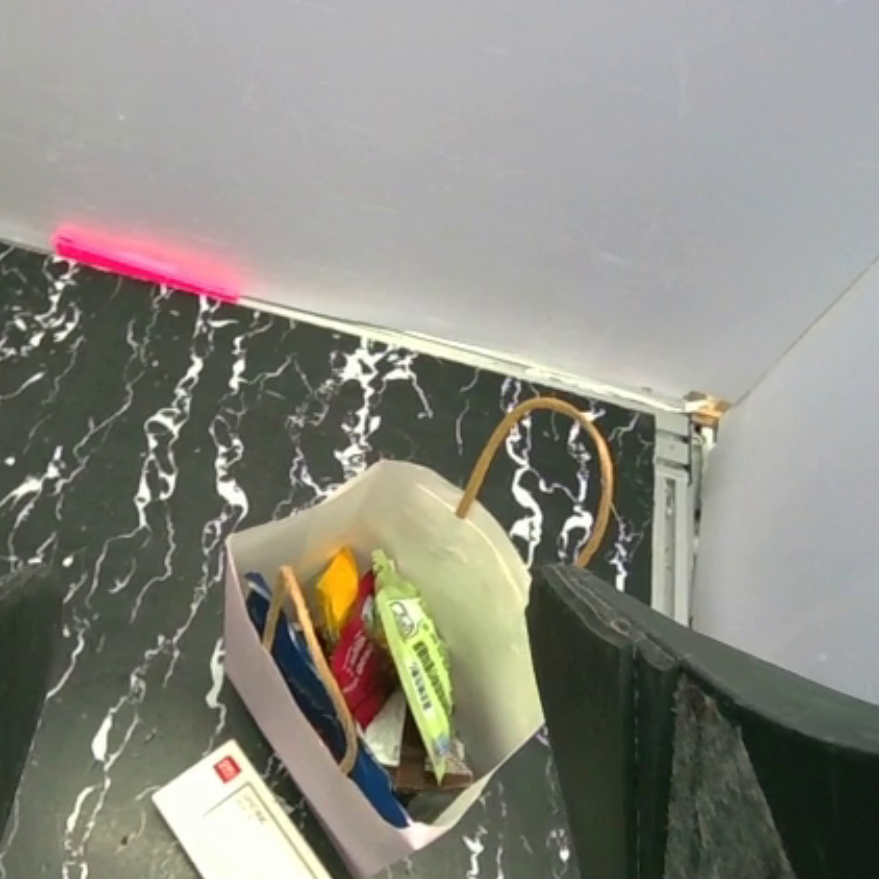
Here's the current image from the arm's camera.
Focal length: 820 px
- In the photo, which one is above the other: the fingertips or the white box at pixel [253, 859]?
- The fingertips appear above the white box at pixel [253, 859] in the photo.
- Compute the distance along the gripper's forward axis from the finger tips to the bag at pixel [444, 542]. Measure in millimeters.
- Still 154mm.
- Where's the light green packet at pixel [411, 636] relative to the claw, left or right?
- Right.
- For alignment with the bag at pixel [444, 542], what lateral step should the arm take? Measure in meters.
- 0.062m right, approximately.
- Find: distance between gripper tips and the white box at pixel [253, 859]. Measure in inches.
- 13.7in away.
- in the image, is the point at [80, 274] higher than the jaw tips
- Yes.
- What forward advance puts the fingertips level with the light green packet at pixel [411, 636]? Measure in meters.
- 0.105m or so.
